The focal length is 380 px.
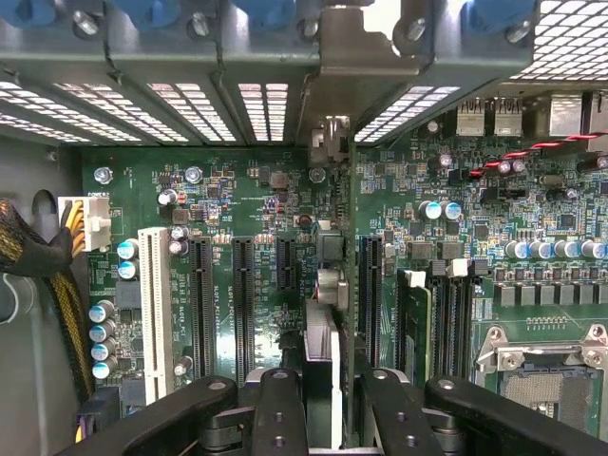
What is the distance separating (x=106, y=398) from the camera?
17.2 centimetres

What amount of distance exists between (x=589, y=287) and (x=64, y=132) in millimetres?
247

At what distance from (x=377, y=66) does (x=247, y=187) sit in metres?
0.11

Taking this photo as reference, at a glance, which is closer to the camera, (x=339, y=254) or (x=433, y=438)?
(x=433, y=438)

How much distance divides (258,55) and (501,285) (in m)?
0.17

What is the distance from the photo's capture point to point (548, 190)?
188 millimetres

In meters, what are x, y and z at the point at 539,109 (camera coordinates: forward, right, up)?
(0.163, 0.104, 0.054)

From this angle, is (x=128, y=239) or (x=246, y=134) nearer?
(x=246, y=134)

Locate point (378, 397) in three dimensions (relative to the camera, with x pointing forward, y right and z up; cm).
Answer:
(9.4, 1.9, -4.2)

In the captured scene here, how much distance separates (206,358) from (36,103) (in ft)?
0.43

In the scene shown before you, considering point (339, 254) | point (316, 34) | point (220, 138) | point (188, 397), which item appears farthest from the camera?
point (220, 138)

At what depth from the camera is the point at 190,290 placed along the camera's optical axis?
0.591 feet

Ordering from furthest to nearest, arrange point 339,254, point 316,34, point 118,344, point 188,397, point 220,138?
point 118,344 > point 220,138 > point 339,254 > point 188,397 > point 316,34

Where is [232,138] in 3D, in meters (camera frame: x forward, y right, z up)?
(0.158, -0.030, 0.040)

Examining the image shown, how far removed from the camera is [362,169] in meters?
0.18

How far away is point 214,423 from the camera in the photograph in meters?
0.09

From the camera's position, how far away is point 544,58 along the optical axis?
12.4 centimetres

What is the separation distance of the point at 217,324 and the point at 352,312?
8.6 cm

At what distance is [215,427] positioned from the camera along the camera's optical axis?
0.09 meters

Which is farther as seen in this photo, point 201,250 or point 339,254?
point 201,250

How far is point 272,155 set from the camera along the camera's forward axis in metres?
0.18

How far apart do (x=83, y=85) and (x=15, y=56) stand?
0.64 inches

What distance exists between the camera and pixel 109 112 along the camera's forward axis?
11.0cm
